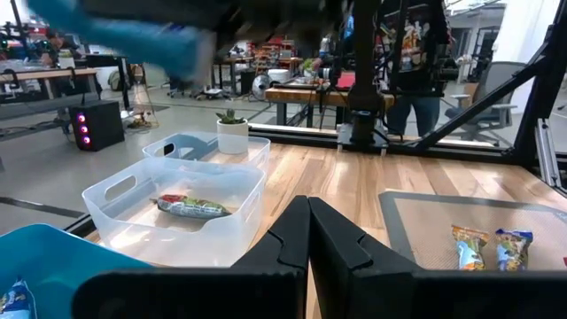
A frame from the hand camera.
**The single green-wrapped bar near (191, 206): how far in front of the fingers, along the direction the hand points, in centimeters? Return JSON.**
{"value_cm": 28}

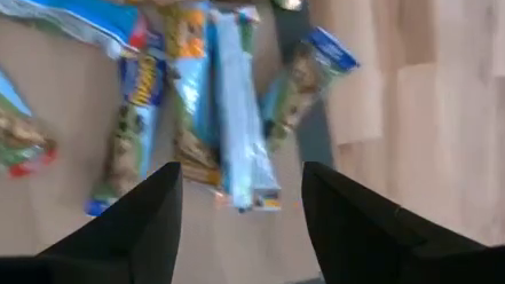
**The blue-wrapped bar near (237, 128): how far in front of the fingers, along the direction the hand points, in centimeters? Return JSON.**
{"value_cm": 12}

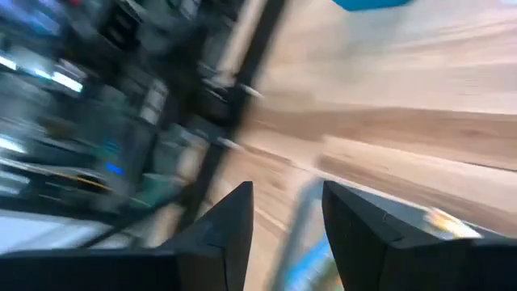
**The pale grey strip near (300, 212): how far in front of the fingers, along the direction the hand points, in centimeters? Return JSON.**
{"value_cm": 19}

